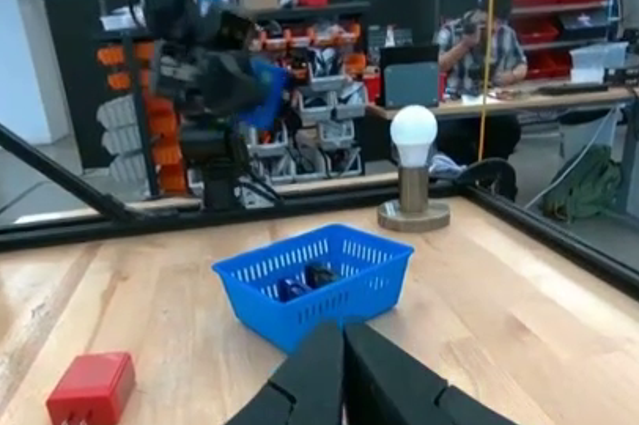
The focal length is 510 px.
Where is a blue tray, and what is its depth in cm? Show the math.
Position in the image: (361, 296)
Edges: (234, 314), (412, 250)
Span in pixels = √((412 - 234)² + (314 - 250)²) = 189 px
Physical span ≈ 16.8 cm
Depth = focal length × physical span / span in pixels = 510 × 16.8 / 189 = 45.3 cm
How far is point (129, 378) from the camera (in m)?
0.388
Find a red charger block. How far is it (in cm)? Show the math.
Position in the image: (88, 399)
Edges: (51, 394), (133, 388)
Span in pixels = √((133 - 51)² + (394 - 388)²) = 82 px
Physical span ≈ 5.6 cm
Depth = focal length × physical span / span in pixels = 510 × 5.6 / 82 = 34.8 cm
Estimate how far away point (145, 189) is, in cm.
262.8
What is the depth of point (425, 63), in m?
2.105
